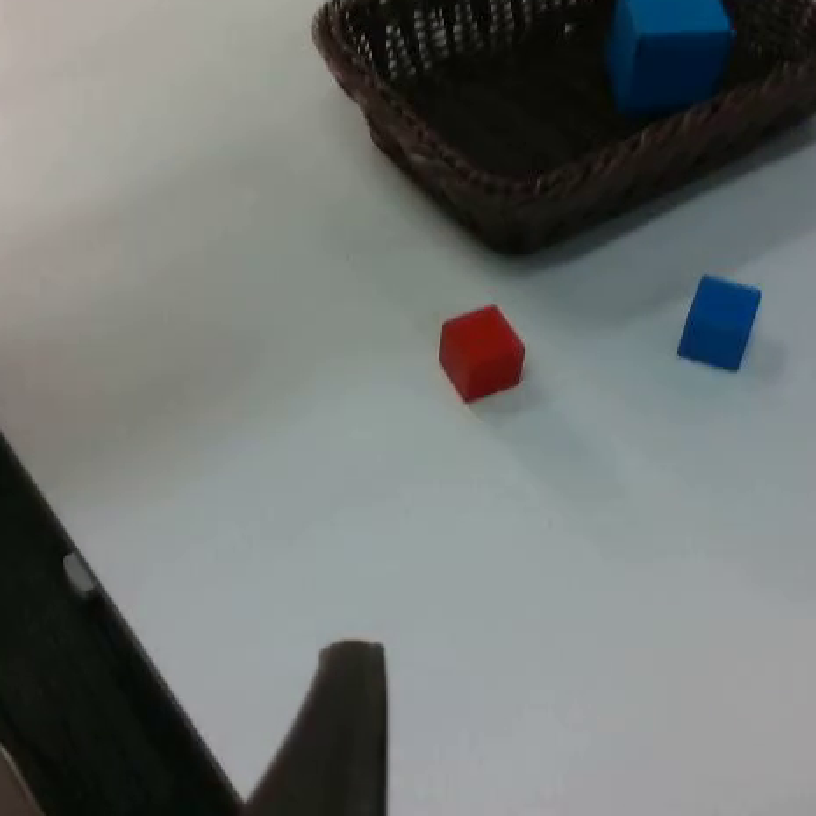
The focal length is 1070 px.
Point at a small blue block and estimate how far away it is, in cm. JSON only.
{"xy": [723, 307], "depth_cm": 49.4}
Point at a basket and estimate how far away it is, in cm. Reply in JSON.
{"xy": [474, 74], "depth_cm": 63.5}
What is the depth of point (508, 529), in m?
0.455
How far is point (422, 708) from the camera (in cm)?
40.6
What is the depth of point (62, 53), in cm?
67.9
